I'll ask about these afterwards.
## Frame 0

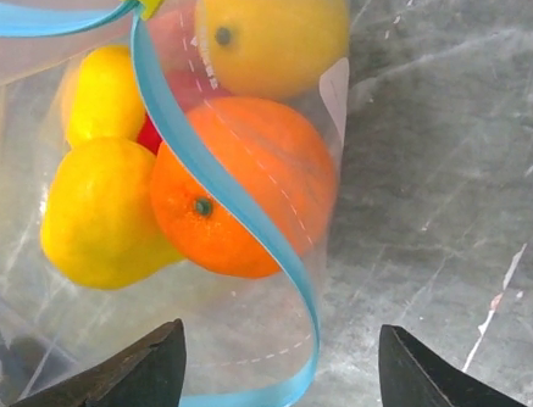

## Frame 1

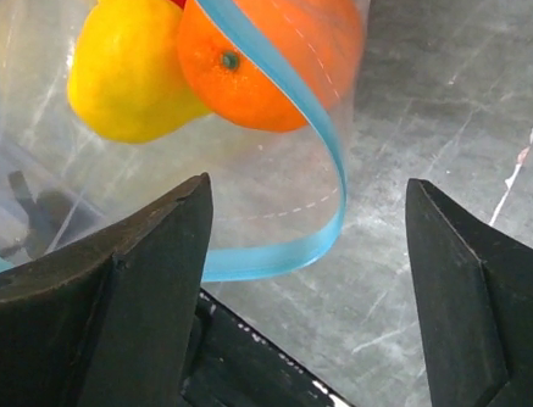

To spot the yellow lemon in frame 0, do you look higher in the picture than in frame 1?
No.
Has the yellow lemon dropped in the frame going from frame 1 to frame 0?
Yes.
